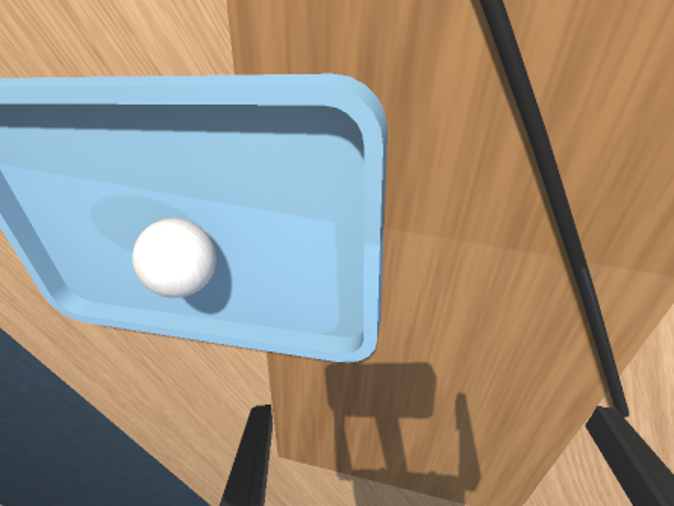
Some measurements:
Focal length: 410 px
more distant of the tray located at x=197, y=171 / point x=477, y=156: The tray located at x=197, y=171.
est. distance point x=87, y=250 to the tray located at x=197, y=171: 11.4 cm.
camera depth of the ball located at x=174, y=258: 19.8 cm.
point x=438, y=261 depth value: 21.4 cm.
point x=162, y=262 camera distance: 19.6 cm.
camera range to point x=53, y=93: 18.3 cm.
